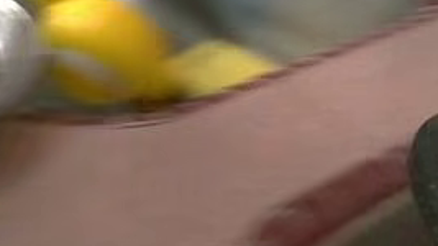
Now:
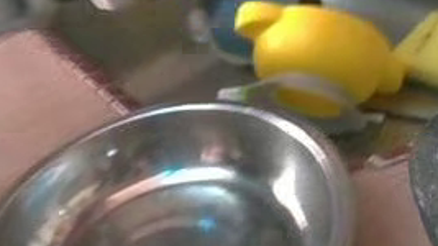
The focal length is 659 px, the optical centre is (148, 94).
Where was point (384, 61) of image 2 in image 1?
[156, 66]
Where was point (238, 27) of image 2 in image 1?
out of view
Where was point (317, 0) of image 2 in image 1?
out of view
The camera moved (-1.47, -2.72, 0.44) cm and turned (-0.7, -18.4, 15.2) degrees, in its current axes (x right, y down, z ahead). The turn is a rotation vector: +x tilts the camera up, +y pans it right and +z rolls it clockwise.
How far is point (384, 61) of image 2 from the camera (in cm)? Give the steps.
In image 1: (156, 66)
Lens distortion: small
Corrected for the turn = (156, 66) rotated by (0.7, 18.4, -15.2) degrees = (364, 26)
Shift in y = 26 − 61 = -35 px
Pixels from centre = 26 − 94 = -68 px
Depth = (focal length × move down − pixels from centre × move ahead) ÷ shift = (659 × (-2.72) − (-68) × 0.44) ÷ (-35) = (-1792.48 − (-29.92)) ÷ (-35) = -1762.56 ÷ (-35) = 50.4 cm
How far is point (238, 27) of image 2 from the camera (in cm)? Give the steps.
In image 1: out of view, so can't triangulate
Depth by eye ≈ 51.3 cm
